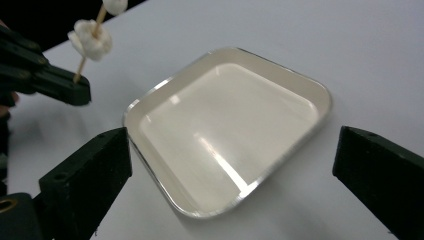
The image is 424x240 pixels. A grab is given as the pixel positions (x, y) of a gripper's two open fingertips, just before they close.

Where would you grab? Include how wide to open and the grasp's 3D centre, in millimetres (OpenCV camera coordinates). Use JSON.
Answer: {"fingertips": [[126, 144], [146, 131]], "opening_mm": 22, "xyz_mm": [-73, 18, 211]}

